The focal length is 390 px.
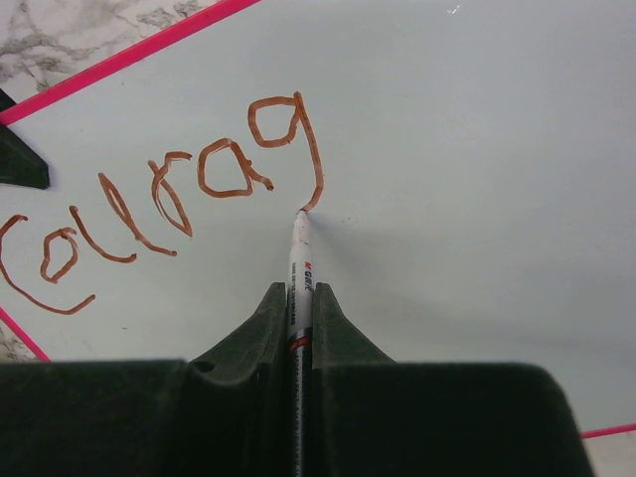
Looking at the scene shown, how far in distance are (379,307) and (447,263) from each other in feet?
0.138

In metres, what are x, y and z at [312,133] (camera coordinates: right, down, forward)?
(-0.003, -0.045, 0.162)

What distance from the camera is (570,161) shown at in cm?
16.0

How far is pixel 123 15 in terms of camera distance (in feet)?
1.277

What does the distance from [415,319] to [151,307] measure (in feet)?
0.474

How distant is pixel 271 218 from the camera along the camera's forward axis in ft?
0.600

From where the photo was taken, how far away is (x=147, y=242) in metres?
0.195

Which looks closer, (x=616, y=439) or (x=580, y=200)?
(x=580, y=200)

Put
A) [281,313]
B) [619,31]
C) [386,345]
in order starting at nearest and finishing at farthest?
[281,313] < [619,31] < [386,345]

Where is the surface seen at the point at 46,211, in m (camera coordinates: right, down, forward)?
(-0.135, -0.015, 0.190)

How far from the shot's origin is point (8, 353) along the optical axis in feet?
1.284

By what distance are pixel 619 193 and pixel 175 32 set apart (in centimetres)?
19.4

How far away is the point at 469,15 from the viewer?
13.8 cm

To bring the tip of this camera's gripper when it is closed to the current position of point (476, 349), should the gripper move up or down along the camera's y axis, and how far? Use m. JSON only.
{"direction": "down", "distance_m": 0.040}

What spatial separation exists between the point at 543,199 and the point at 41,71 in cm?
48.7

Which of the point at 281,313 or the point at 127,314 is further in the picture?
the point at 127,314

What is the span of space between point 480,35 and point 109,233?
186mm

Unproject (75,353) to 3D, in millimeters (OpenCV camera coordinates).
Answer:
(-152, 70, 239)

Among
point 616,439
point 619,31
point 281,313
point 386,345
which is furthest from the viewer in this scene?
point 616,439

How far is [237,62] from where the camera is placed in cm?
15.1

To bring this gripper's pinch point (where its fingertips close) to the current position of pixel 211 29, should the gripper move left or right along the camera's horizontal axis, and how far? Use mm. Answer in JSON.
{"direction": "left", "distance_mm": 36}

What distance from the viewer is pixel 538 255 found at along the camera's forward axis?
0.182 metres

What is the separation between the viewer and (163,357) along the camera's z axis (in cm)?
23.6

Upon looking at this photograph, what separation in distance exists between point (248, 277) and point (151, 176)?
6.7 cm

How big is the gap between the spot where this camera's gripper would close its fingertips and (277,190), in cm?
5.2

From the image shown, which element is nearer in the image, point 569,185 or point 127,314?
point 569,185

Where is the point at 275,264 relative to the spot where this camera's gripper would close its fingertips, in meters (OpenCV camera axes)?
(-0.016, -0.008, 0.046)
